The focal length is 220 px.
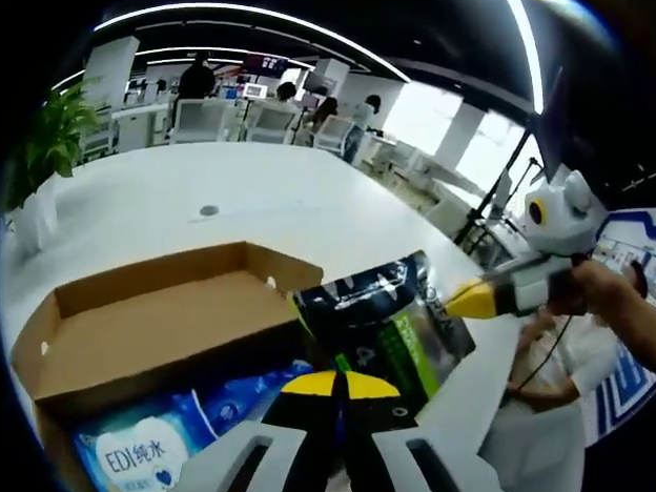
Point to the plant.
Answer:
(41,150)

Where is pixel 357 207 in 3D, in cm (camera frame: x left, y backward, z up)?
(-8.4, -62.4, 10.9)

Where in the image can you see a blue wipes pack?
[151,445]

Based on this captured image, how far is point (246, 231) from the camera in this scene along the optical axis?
38.3 cm

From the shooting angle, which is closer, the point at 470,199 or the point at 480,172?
the point at 470,199

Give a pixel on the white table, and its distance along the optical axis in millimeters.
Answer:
[237, 192], 486 millimeters

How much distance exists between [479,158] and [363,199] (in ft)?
13.256

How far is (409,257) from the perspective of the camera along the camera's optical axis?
0.199 metres

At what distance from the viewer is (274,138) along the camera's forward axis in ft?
7.178

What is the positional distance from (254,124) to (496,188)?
2.151m

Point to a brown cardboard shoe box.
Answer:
(151, 318)

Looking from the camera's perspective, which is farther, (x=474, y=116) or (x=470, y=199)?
(x=474, y=116)

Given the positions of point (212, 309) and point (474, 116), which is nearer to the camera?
point (212, 309)

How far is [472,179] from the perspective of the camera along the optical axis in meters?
3.455

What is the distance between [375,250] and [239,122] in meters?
3.073

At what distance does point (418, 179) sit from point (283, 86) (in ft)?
10.632

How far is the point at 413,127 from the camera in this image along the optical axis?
4130mm

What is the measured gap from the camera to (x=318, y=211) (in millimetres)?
523

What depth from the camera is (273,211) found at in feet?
1.521

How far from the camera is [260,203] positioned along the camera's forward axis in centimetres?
47.4

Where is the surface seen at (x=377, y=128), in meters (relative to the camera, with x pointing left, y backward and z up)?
(-1.142, -4.746, 2.849)
